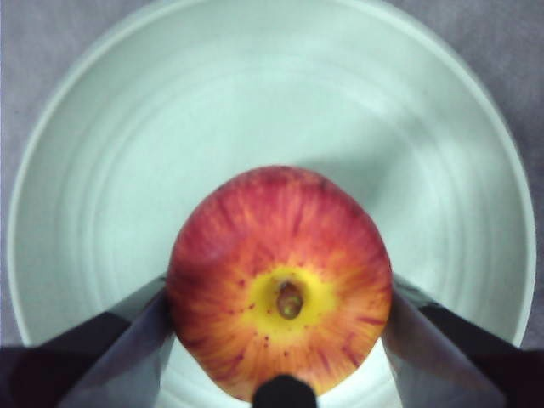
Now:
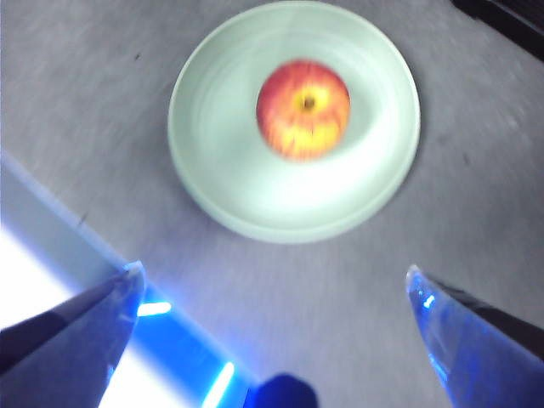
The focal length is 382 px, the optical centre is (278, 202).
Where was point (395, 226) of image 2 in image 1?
out of view
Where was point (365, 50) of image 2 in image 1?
[412, 92]
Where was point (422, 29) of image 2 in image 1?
[526, 39]
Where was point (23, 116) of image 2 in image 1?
out of view
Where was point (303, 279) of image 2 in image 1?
out of view
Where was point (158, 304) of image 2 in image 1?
out of view
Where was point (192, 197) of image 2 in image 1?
hidden
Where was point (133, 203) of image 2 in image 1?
out of view
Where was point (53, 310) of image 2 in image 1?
on the gripper
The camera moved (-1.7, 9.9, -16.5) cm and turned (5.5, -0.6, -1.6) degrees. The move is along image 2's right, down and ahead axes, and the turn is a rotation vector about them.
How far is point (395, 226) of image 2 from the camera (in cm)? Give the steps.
In image 1: out of view, so can't triangulate
Depth by eye: about 31.4 cm
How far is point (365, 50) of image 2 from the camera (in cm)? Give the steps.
In image 1: (412, 92)
Lens distortion: small
With the camera's turn undone = (412, 92) rotated by (-5.5, 0.6, 1.6) degrees = (416, 134)
Disparity in y = 134 - 50 = 84 px
Pixels from centre = 134 - 202 = -68 px
Depth = (focal length * move down - pixels from centre * move ahead) / disparity = (382 * 9.9 - (-68) * (-16.5)) / 84 = (3781.8 - 1122) / 84 = 2659.8 / 84 = 31.7 cm
